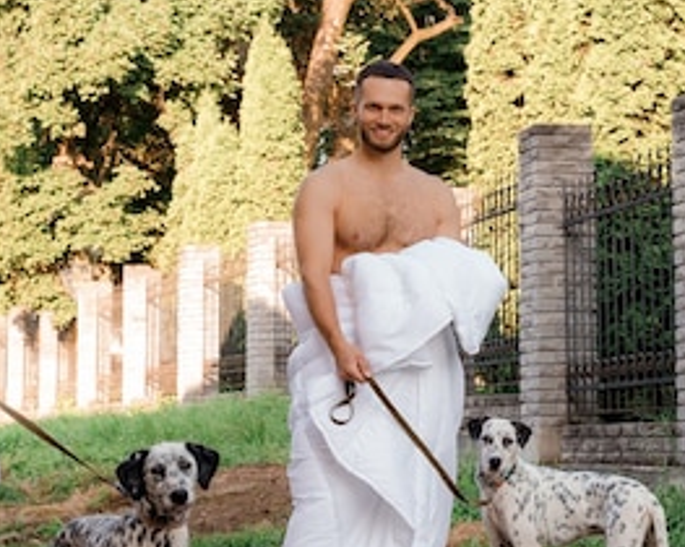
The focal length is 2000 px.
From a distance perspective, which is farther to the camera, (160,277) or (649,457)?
(160,277)

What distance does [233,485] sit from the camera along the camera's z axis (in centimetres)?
1726

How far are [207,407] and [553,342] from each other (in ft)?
33.2

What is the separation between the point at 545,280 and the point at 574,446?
4.47 ft

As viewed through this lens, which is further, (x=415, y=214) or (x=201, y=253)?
(x=201, y=253)

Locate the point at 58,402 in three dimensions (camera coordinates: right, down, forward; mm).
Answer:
(-5208, 2365, 36546)

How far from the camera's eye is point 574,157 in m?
16.2

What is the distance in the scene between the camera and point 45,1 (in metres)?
33.2

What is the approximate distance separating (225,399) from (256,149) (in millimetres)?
5673

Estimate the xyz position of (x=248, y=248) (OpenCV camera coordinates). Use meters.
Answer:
(-1.31, -0.35, 27.86)

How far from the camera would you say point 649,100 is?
24180mm

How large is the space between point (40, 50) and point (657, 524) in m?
25.8

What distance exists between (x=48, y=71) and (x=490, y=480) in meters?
25.4

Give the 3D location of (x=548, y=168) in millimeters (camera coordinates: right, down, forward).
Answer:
(1662, -854, 16195)

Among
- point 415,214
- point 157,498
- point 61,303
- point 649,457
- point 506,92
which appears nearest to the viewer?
point 157,498

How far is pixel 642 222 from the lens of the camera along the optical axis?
48.4ft

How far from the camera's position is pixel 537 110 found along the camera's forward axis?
86.9 feet

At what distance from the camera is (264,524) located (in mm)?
15367

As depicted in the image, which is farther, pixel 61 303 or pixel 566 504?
pixel 61 303

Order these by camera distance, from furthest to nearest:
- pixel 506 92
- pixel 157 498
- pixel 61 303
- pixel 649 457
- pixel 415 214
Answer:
pixel 61 303 → pixel 506 92 → pixel 649 457 → pixel 415 214 → pixel 157 498

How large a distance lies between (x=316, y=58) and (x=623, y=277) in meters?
21.7

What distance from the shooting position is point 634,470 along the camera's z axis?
46.4 ft

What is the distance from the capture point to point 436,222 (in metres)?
7.67
